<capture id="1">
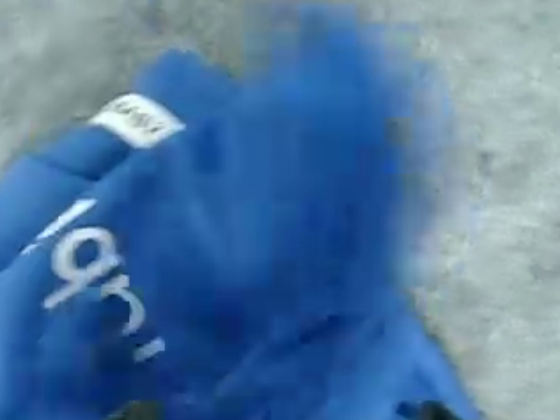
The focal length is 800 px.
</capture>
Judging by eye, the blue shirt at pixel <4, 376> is 159 mm from the camera.
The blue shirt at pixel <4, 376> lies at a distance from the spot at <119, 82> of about 77 mm.
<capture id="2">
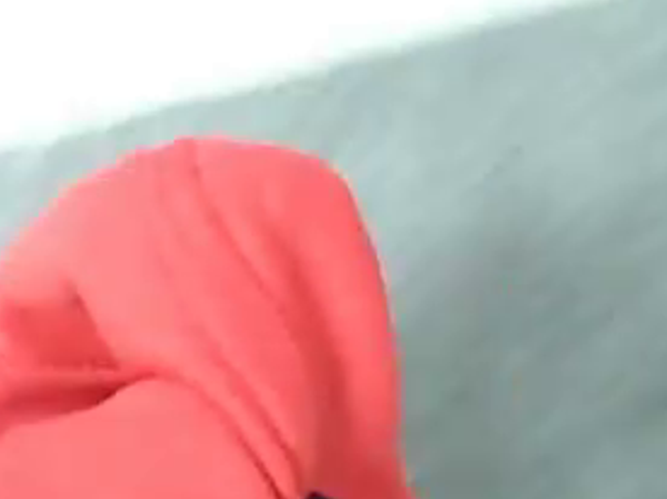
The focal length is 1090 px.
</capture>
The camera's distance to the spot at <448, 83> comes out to 462 mm.
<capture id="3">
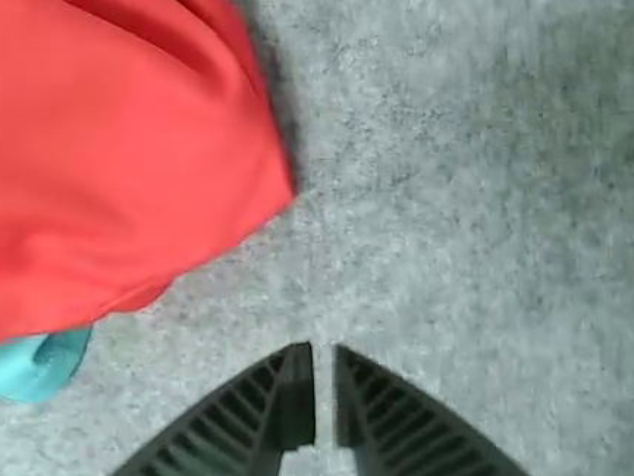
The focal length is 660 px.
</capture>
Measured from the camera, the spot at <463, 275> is 234 mm away.
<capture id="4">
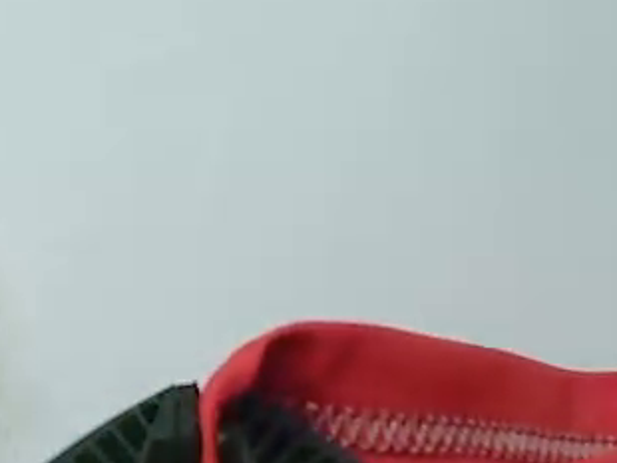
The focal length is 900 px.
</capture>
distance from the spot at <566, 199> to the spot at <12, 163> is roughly 336 mm
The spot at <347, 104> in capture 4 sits 528 mm from the camera.
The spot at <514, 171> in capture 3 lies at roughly 230 mm from the camera.
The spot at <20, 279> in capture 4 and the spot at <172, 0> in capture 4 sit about 206 mm from each other.
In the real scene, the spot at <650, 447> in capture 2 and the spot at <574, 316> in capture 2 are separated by 56 mm, point to point.
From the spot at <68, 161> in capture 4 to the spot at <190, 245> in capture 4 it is 92 mm.
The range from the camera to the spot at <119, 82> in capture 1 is 195 mm.
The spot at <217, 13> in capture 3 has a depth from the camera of 225 mm.
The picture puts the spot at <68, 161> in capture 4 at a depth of 553 mm.
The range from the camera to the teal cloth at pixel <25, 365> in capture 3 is 240 mm.
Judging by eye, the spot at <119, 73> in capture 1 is 195 mm from the camera.
